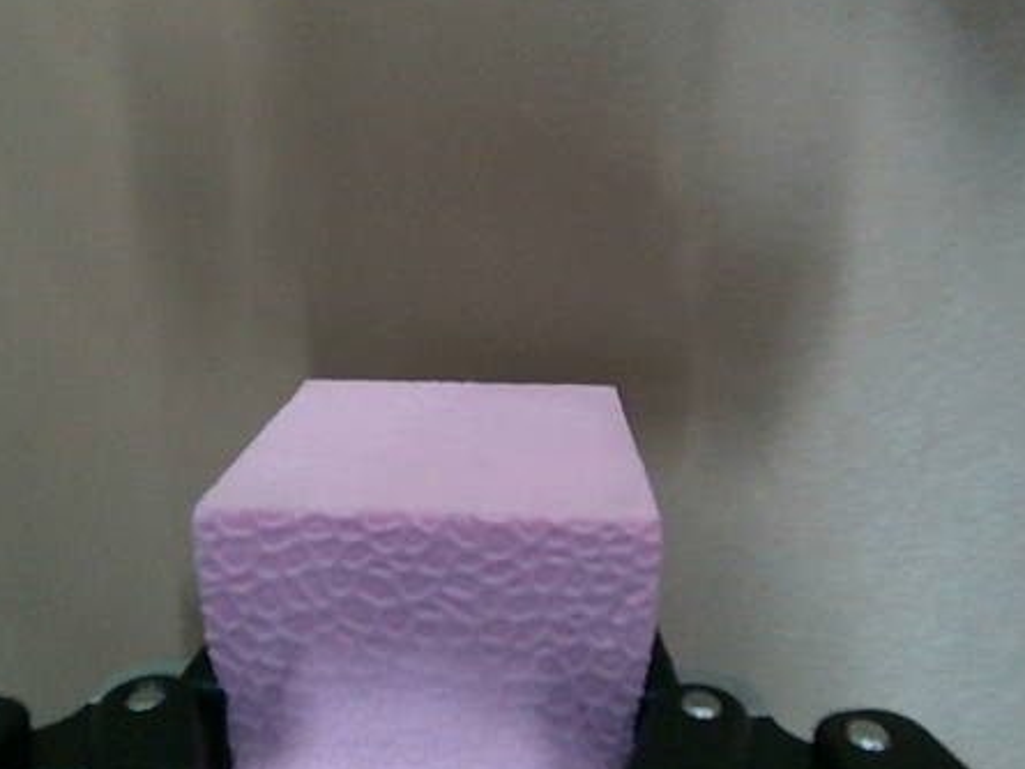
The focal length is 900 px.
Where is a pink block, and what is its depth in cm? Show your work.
Pixel: (429, 556)
Edges: (203, 617), (655, 617)
Size in the image = 655 − 203 = 452 px
Real size ≈ 5.9 cm
Depth = focal length × real size / size in the image = 900 × 5.9 / 452 = 11.7 cm
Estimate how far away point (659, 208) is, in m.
0.169
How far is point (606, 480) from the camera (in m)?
0.125
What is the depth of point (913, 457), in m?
0.167
